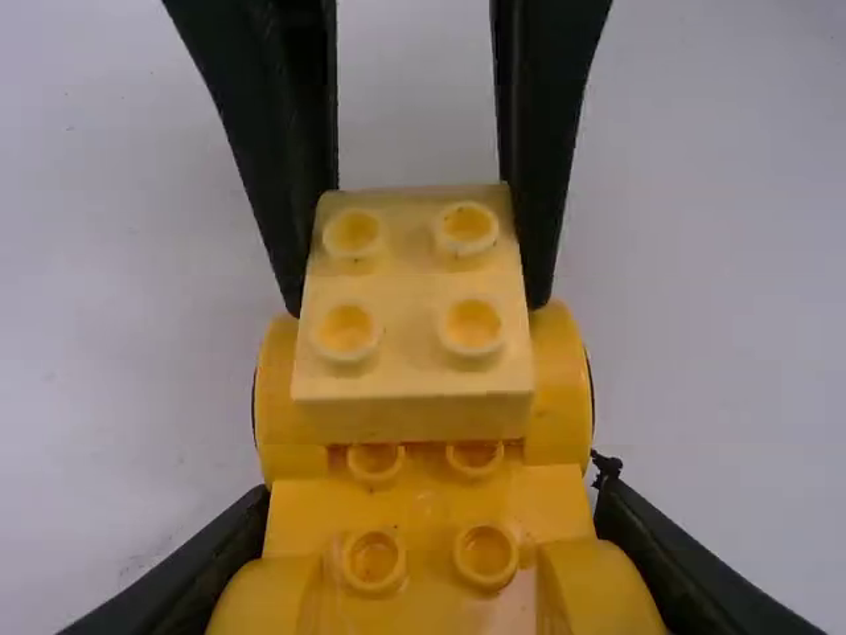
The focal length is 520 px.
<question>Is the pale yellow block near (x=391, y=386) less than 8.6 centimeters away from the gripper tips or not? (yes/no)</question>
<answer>Yes</answer>
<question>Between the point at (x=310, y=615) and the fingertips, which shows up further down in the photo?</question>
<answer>The point at (x=310, y=615)</answer>
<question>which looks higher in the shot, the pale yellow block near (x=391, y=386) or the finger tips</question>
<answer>The pale yellow block near (x=391, y=386)</answer>
